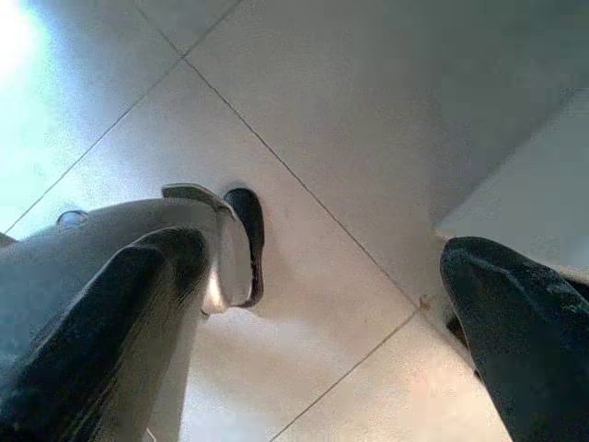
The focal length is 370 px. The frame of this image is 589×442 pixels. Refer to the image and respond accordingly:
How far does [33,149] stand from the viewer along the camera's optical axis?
0.606 meters

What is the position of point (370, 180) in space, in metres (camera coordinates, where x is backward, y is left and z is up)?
(-0.601, -0.124, 0.056)

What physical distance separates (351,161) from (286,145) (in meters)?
0.107

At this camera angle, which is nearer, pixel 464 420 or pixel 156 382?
pixel 156 382

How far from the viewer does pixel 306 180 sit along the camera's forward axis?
603 mm

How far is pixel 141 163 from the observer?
604mm

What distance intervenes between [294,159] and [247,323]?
0.945ft

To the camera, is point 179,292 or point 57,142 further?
point 57,142

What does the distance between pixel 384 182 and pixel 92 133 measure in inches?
18.96

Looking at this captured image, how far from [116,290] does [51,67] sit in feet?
2.232

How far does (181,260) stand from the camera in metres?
0.087

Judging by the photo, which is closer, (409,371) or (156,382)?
(156,382)

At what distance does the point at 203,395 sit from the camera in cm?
64.5

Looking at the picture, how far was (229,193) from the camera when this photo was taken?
60.5cm

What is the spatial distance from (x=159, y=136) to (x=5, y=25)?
295 millimetres

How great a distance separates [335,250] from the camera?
0.614 metres

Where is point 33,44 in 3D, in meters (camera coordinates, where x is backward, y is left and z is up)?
(-0.587, 0.414, 0.271)

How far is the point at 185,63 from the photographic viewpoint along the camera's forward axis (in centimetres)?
58.5

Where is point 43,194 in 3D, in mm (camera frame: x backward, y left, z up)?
(-615, 419, 34)

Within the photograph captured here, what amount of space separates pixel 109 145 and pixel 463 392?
0.728m

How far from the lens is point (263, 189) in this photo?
0.606 m
